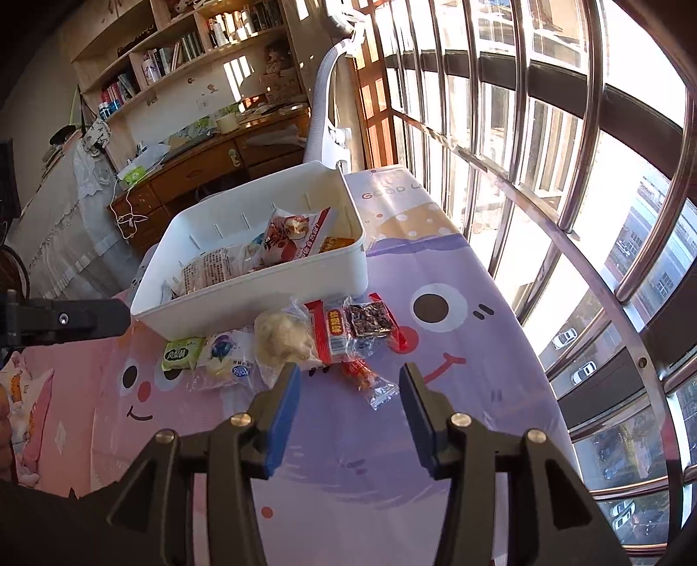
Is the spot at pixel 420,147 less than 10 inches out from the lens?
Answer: no
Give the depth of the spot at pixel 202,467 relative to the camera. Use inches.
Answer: 2.5
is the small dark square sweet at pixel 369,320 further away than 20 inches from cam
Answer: no
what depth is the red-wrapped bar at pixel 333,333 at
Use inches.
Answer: 9.9
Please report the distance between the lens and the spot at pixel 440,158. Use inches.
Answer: 21.3
